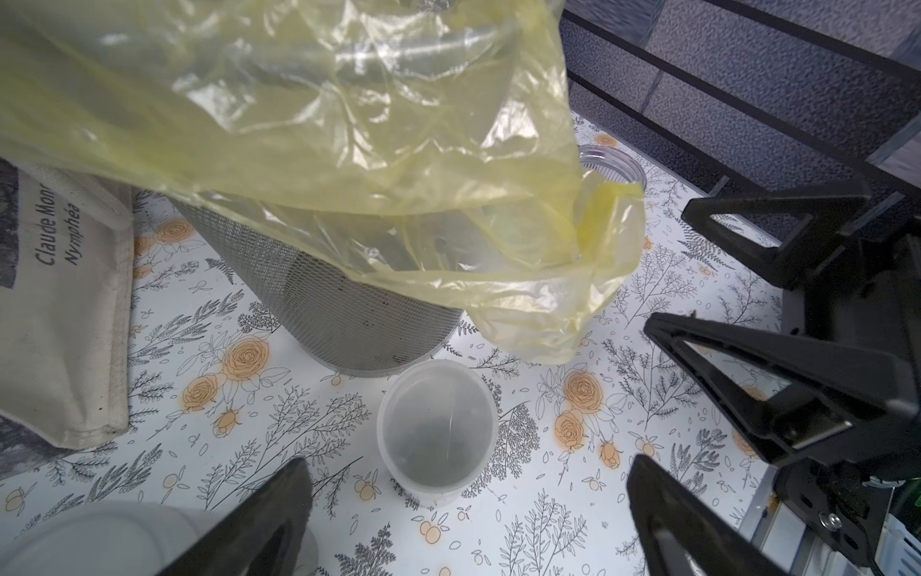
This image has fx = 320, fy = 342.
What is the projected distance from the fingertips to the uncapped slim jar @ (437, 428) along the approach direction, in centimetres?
6.0 centimetres.

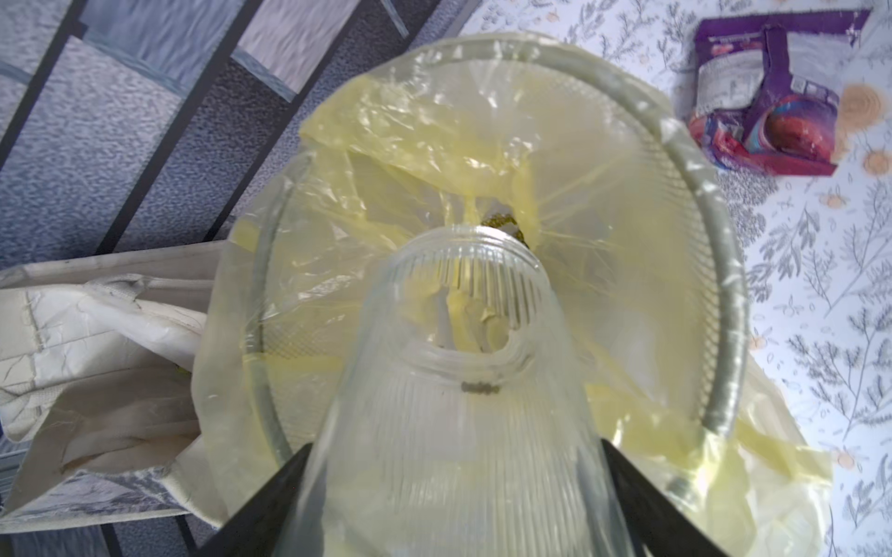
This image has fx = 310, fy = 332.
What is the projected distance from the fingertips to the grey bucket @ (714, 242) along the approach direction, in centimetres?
4.4 centimetres.

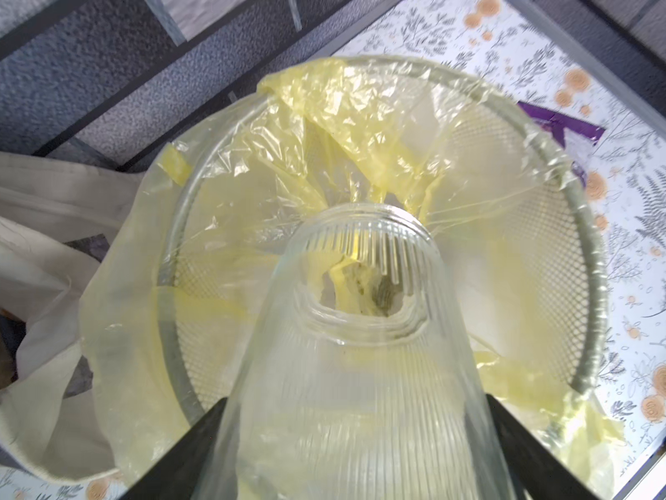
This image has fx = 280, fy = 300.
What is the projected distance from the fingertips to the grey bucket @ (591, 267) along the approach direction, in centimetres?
6.1 centimetres.

